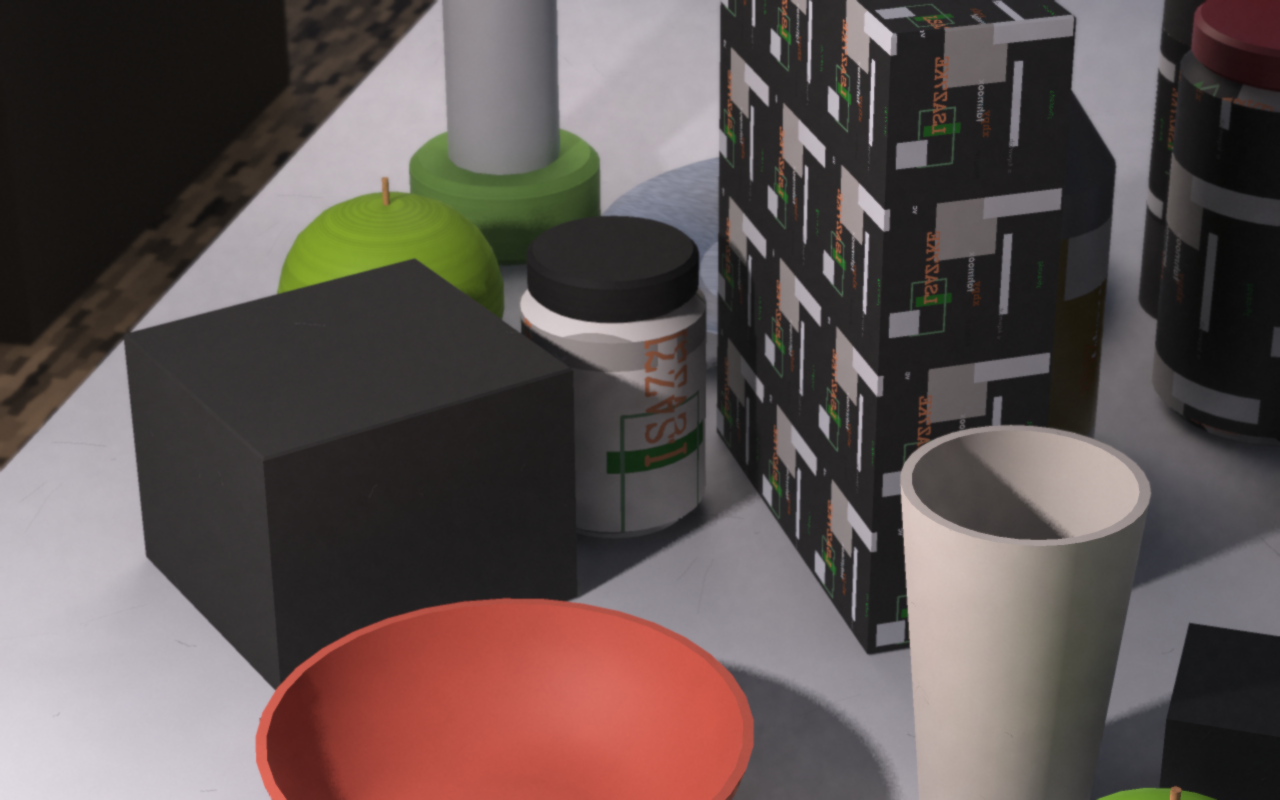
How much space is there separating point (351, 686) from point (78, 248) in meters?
1.78

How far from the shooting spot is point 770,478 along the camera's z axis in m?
0.93

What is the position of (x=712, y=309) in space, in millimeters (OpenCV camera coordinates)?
(28, -35, 1055)

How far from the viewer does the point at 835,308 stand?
0.84m

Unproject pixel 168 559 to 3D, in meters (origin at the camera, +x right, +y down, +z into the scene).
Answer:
(-0.154, 0.052, 0.889)

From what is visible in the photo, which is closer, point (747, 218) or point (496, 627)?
point (496, 627)

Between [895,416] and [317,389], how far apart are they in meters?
0.18

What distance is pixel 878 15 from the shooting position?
2.536ft

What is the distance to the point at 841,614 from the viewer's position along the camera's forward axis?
0.87 m

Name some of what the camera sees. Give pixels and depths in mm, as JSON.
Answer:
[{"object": "box", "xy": [351, 460], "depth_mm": 812}]

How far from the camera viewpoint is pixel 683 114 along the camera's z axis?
1268 mm

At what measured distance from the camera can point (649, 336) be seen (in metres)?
0.88

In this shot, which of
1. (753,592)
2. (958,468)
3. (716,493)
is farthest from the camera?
(716,493)

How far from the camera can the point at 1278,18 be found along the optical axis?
36.91 inches

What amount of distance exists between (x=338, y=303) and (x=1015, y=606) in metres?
0.28

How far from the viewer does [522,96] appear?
1099 mm

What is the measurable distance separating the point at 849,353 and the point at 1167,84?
263 millimetres

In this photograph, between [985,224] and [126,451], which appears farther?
[126,451]
